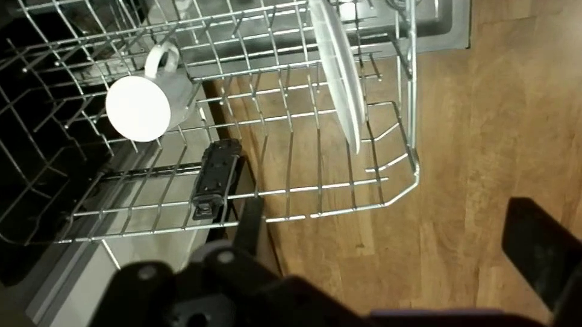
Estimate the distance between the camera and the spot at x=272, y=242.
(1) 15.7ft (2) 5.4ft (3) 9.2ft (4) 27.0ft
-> 2
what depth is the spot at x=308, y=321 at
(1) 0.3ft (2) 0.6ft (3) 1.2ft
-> 1
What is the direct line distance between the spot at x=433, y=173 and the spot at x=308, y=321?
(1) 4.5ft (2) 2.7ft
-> 1
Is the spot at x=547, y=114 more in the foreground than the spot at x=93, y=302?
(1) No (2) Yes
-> 1
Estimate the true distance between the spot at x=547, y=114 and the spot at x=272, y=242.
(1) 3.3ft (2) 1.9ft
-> 1
